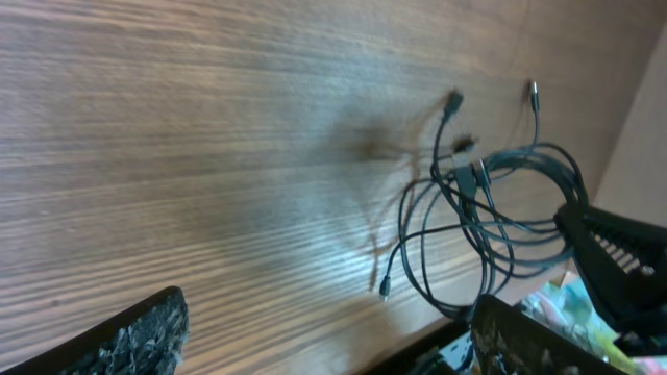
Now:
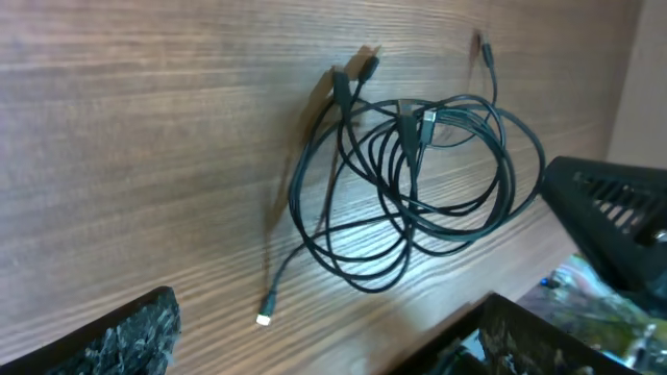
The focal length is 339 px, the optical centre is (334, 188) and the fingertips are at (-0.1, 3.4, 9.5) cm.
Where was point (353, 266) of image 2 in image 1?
[354, 263]
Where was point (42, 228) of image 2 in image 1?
[74, 181]
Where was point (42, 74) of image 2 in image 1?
[101, 30]
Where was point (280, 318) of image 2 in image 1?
[279, 304]
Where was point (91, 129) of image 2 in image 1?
[136, 91]
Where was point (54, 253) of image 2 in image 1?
[81, 208]
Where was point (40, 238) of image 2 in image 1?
[71, 190]
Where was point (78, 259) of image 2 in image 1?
[102, 218]
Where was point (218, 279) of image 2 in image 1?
[227, 258]
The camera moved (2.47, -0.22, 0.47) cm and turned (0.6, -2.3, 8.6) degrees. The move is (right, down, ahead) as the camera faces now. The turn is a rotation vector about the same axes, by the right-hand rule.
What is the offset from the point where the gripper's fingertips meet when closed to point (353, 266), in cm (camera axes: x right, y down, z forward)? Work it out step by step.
Same point in image 1: (354, 263)
Lens distortion: small
Without the rotation = (354, 263) rotated by (-0.6, 2.3, -8.6) degrees = (379, 262)
Parallax in x = 379 - 353 = 26 px
Pixels from centre = 379 - 334 = 45 px
Depth = (focal length × move right - pixels from centre × move ahead) / parallax = (339 × 2.47 - 45 × 0.47) / 26 = (837.33 - 21.15) / 26 = 816.18 / 26 = 31.4 cm
Right of the camera = (x - centre x) × depth / focal length = (353 - 334) × 31.4 / 339 = 1.8 cm
Down from the camera = (y - centre y) × depth / focal length = (266 - 188) × 31.4 / 339 = 7.2 cm
From the fingertips = (right, down, depth) - fingertips = (1.8, 7.2, 31.4) - (-0.1, 3.4, 9.5) = (1.9, 3.8, 21.9) cm
Is that point where the fingertips would close? no
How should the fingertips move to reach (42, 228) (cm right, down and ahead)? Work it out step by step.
Same point in image 1: (74, 181)
Lens distortion: small
Without the rotation = (74, 181) rotated by (-0.6, 2.3, -8.6) degrees = (97, 222)
Parallax in x = 97 - 42 = 55 px
Pixels from centre = 97 - 334 = -237 px
Depth = (focal length × move right - pixels from centre × move ahead) / parallax = (339 × 2.47 - (-237) × 0.47) / 55 = (837.33 - (-111.39)) / 55 = 948.72 / 55 = 17.2 cm
Right of the camera ≈ -15.0 cm
Down from the camera ≈ 2.1 cm
From the fingertips = (right, down, depth) - fingertips = (-15.0, 2.1, 17.2) - (-0.1, 3.4, 9.5) = (-14.9, -1.3, 7.7) cm
Is that point where the fingertips would close? no
